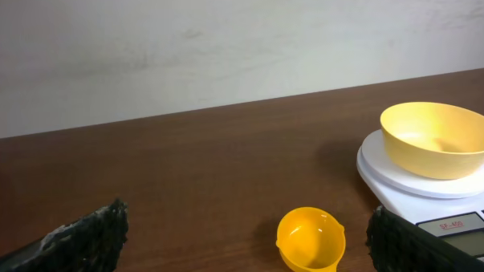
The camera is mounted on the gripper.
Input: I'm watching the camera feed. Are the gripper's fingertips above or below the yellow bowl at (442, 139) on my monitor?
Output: below
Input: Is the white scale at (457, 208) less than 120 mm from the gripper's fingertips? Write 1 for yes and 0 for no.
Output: 0
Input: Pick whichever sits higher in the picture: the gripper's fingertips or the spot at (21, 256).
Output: the gripper's fingertips
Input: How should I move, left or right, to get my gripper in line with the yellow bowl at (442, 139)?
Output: right
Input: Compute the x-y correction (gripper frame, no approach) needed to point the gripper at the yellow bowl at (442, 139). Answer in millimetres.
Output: 251 right; 90 down
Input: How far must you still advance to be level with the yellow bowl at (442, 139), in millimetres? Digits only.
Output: 228
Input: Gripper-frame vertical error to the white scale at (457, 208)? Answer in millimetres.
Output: 123 down
